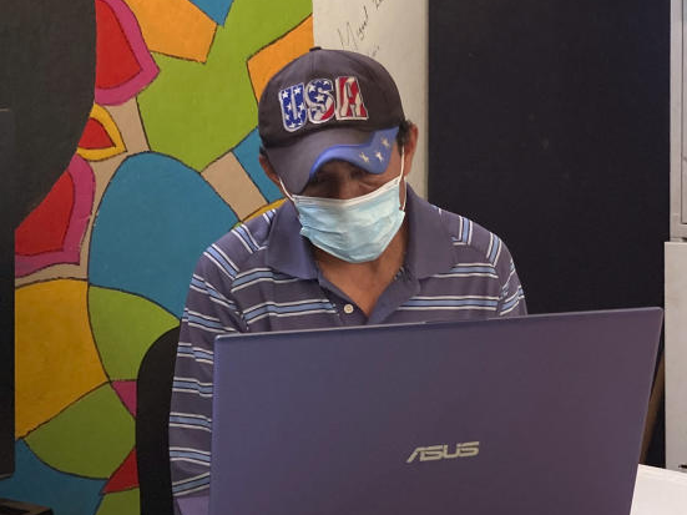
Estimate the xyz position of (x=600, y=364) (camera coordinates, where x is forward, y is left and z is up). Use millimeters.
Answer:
(1058, -247, -103)

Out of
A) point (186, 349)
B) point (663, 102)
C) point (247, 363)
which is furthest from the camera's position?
point (663, 102)

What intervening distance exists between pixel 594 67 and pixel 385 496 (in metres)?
2.15

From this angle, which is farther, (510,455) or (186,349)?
(186,349)

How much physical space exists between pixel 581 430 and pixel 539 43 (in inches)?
84.5

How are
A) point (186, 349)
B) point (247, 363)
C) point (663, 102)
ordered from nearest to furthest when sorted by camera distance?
point (247, 363) → point (186, 349) → point (663, 102)

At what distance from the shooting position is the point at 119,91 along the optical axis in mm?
2353

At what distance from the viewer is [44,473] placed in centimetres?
222

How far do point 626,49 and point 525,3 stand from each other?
33 cm

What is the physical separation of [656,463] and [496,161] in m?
0.94

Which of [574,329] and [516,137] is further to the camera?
[516,137]

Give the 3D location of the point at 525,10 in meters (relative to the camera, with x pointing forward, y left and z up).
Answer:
(3.08, -0.51, 0.69)

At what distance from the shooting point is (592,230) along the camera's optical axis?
3.00m

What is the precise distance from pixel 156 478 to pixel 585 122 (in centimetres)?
175

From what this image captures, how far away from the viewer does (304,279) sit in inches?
65.9

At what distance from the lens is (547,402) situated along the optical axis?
1.05 metres

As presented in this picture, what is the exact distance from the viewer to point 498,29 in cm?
313

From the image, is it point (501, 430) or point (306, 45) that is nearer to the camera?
point (501, 430)

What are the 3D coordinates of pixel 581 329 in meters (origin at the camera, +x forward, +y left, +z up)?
(1.04, -0.23, -0.07)

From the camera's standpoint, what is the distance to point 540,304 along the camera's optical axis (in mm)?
3090

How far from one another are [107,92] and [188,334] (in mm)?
876

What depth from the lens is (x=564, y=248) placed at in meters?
3.04

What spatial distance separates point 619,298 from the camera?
2972 mm
